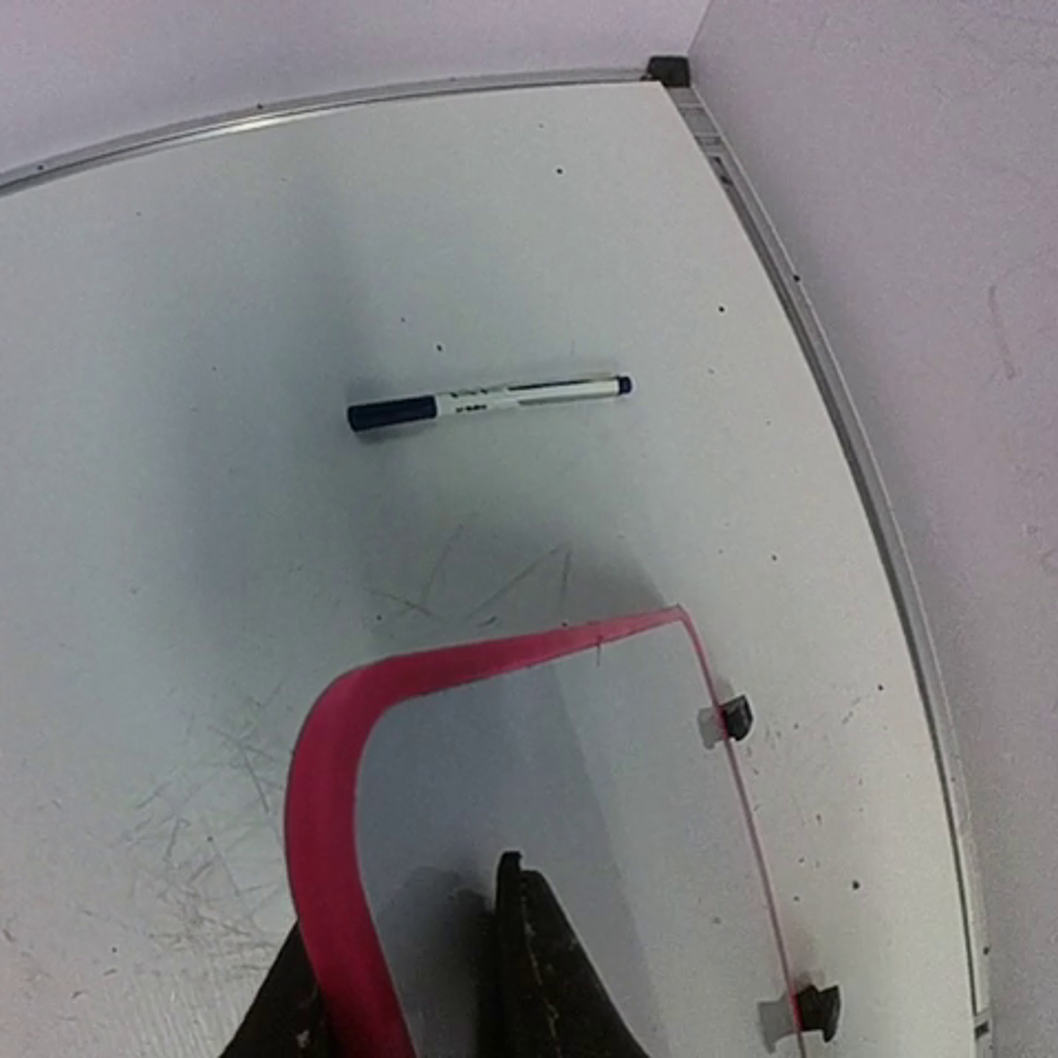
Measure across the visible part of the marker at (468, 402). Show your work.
True size: about 14.3 cm
Endpoints: (350, 419), (631, 380)
Size in the image = sqrt((631 - 350)^2 + (419 - 380)^2) = 284 px
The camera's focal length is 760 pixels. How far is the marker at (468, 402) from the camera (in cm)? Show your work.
Depth = focal length * true size / size in the image = 760 * 14.3 / 284 = 38.3 cm
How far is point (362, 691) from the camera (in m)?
0.086
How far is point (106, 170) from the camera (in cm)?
40.6
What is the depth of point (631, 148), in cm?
42.4
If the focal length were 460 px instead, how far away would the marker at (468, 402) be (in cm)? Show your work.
Depth = focal length * true size / size in the image = 460 * 14.3 / 284 = 23.2 cm
